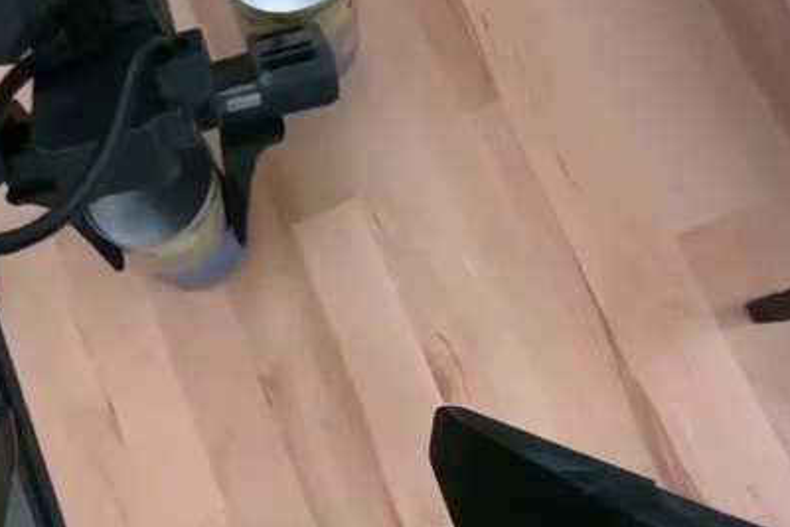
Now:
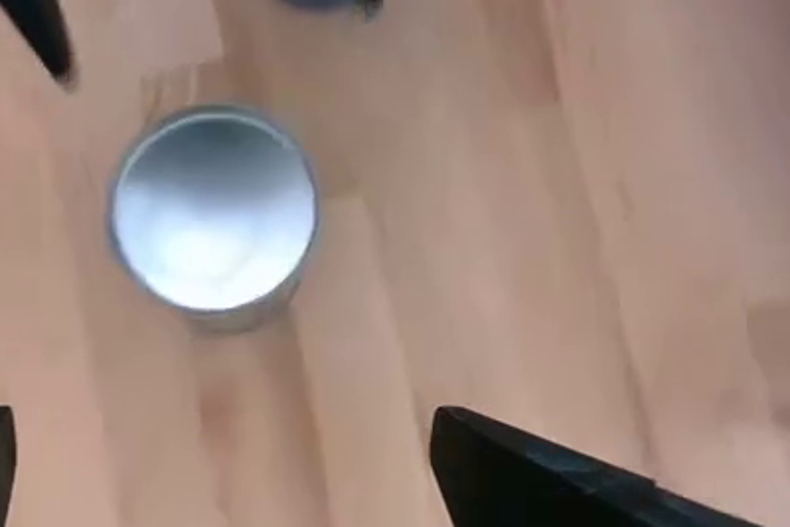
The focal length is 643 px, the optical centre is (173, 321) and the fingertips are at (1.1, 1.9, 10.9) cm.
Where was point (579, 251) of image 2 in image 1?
[534, 213]
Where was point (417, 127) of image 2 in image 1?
[392, 140]
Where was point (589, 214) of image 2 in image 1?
[537, 182]
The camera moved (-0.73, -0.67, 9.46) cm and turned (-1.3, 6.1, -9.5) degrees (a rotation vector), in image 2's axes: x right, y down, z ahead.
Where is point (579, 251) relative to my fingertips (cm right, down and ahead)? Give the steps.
In image 1: (534, 213)
Lens distortion: small
Corrected for the turn = (534, 213) rotated by (1.3, -6.1, 9.5) degrees = (463, 257)
Shift in x = 463 - 579 = -116 px
Pixels from centre = 463 - 173 = 290 px
Depth = (focal length × move right - pixels from centre × move ahead) / shift = (643 × (-0.73) - 290 × 9.46) / (-116) = (-469.39 - 2743.4) / (-116) = -3212.79 / (-116) = 27.7 cm
Right of the camera ≈ 17.7 cm
Down from the camera ≈ -3.0 cm
Offset = (right, down, depth) - fingertips = (17.7, -3.0, 27.7) - (1.1, 1.9, 10.9) = (16.6, -4.9, 16.8) cm
Would closing now pinch that exact spot? no
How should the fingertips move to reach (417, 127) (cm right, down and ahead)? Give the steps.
In image 1: (392, 140)
Lens distortion: small
Corrected for the turn = (392, 140) rotated by (1.3, -6.1, 9.5) degrees = (346, 162)
Shift in x = 346 - 417 = -71 px
Pixels from centre = 346 - 173 = 173 px
Depth = (focal length × move right - pixels from centre × move ahead) / shift = (643 × (-0.73) - 173 × 9.46) / (-71) = (-469.39 - 1636.58) / (-71) = -2105.97 / (-71) = 29.7 cm
Right of the camera = (x - centre x) × depth / focal length = (417 - 173) × 29.7 / 643 = 11.3 cm
Down from the camera = (y - centre y) × depth / focal length = (127 - 321) × 29.7 / 643 = -9.0 cm
Offset = (right, down, depth) - fingertips = (11.3, -9.0, 29.7) - (1.1, 1.9, 10.9) = (10.2, -10.9, 18.8) cm
Would closing now pinch that exact spot? no
